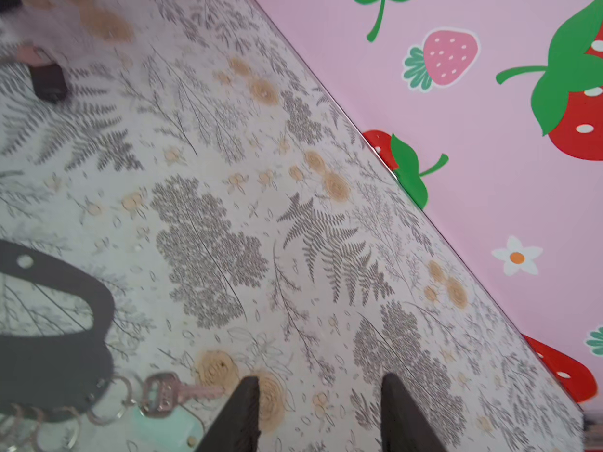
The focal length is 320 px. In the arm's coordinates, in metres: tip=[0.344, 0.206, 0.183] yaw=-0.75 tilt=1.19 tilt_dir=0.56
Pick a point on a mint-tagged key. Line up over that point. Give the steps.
Mint-tagged key: pixel (158, 394)
Going straight down, the gripper lands at: (175, 437)
Gap right in the picture ≈ -0.017 m
Gap up in the picture ≈ 0.023 m
Picture right, in the arm's axes = (cos(yaw), sin(yaw)) = (cos(-0.75), sin(-0.75)) = (0.732, -0.682)
Picture up, in the arm's axes = (-sin(yaw), cos(yaw)) = (0.682, 0.732)
Move = gap right * picture right + gap up * picture up = -0.017 * (0.732, -0.682) + 0.023 * (0.682, 0.732) = (0.003, 0.028) m
Target = tip + move = (0.344, 0.206) + (0.003, 0.028) = (0.347, 0.234) m
Length of the move = sqrt(0.003^2 + 0.028^2) = 0.028 m
Lined up to begin with (within 0.02 m)? 0.028 >= 0.02, so no
